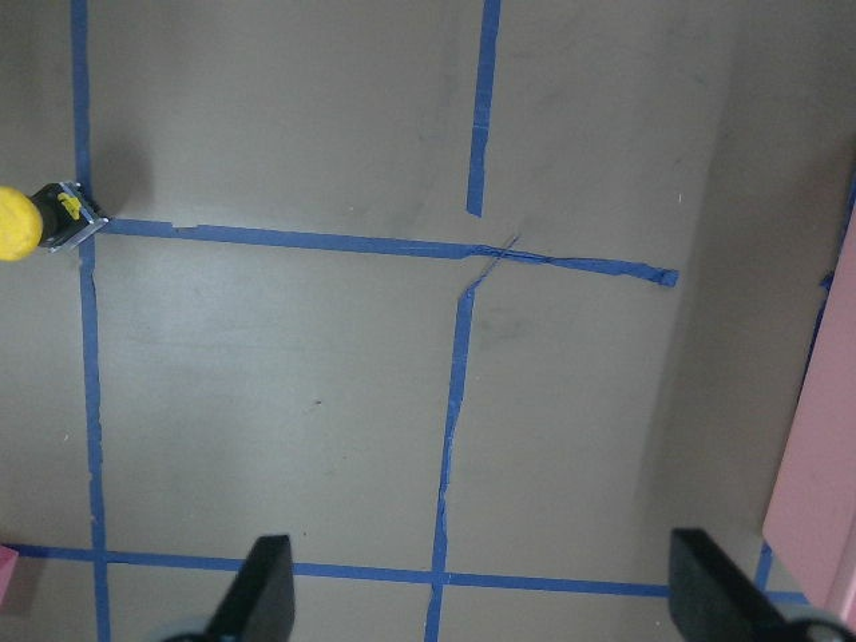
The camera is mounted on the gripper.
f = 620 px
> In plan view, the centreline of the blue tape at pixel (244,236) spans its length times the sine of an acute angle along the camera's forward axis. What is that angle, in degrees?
5°
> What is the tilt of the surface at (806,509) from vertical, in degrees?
4°
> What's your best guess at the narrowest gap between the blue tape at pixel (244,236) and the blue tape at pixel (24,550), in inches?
9 inches
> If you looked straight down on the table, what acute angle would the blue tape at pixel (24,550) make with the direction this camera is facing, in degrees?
84°
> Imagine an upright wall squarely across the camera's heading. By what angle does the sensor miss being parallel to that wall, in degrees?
77°
